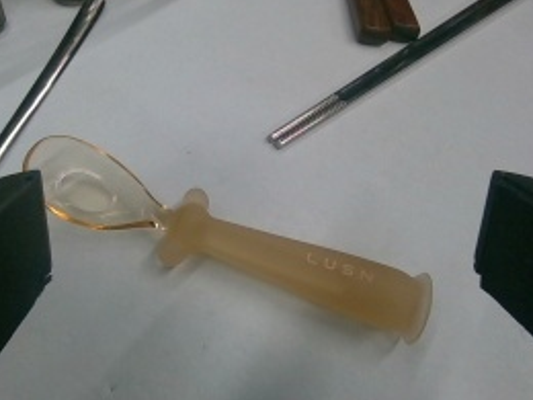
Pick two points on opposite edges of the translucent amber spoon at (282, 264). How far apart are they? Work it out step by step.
Actual size: about 14.0 cm
Edge pixels: (25, 164), (424, 320)
Size in the image = sqrt((424 - 25)^2 + (320 - 164)^2) = 428 px
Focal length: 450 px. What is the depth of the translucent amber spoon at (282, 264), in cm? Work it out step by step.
Depth = focal length * actual size / size in the image = 450 * 14.0 / 428 = 14.7 cm
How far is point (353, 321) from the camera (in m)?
0.138
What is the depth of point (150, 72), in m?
0.199
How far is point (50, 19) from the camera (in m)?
0.215
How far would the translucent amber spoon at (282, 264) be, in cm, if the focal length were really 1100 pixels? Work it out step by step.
Depth = focal length * actual size / size in the image = 1100 * 14.0 / 428 = 36.0 cm
